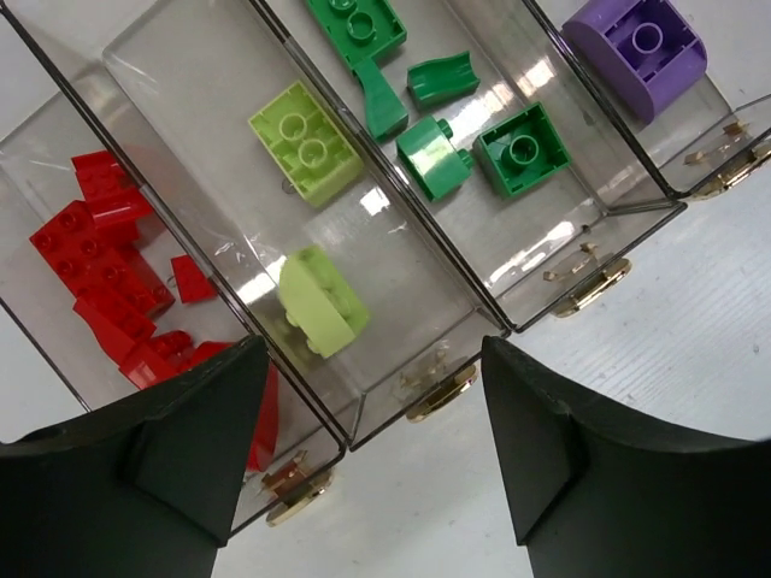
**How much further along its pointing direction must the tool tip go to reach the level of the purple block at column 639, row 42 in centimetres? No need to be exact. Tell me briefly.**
Approximately 14 centimetres.

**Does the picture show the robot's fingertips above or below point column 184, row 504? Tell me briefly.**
In the picture, the robot's fingertips are above point column 184, row 504.

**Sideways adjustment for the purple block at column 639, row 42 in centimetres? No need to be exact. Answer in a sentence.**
I'd say 12 centimetres to the right.

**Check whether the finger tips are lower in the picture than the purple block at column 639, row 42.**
Yes.

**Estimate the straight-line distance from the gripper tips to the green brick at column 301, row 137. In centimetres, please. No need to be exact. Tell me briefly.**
11 centimetres from the fingertips.

